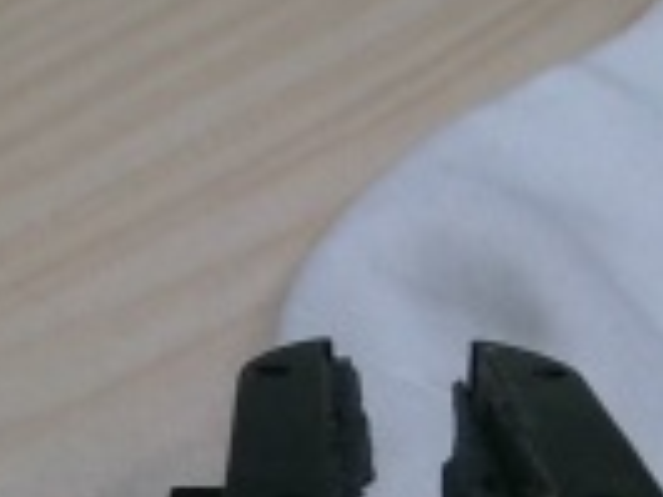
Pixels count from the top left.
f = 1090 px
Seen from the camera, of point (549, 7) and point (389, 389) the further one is point (549, 7).
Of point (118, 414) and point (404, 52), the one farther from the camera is point (404, 52).
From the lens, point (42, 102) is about 169 millimeters away.
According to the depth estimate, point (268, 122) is 169 millimeters from the camera.
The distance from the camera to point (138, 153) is 164 millimeters.
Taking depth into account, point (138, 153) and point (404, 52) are 47 millimeters apart.
